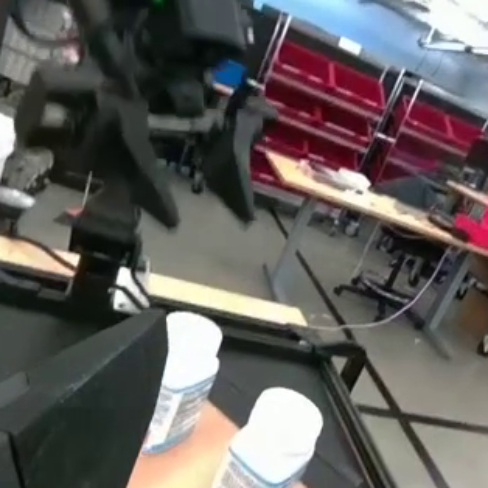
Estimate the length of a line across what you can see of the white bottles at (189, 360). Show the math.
Physical size: about 8.9 cm
Edges: (173, 445), (198, 314)
Size in pixels = sqrt((198 - 173)^2 + (445 - 314)^2) = 133 px
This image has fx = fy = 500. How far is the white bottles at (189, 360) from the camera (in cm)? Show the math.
Depth = focal length * physical size / size in pixels = 500 * 8.9 / 133 = 33.5 cm
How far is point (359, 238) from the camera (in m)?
5.149
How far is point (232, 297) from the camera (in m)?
0.937
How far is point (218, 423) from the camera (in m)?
0.376
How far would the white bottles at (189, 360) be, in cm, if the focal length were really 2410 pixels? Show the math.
Depth = focal length * physical size / size in pixels = 2410 * 8.9 / 133 = 161.3 cm
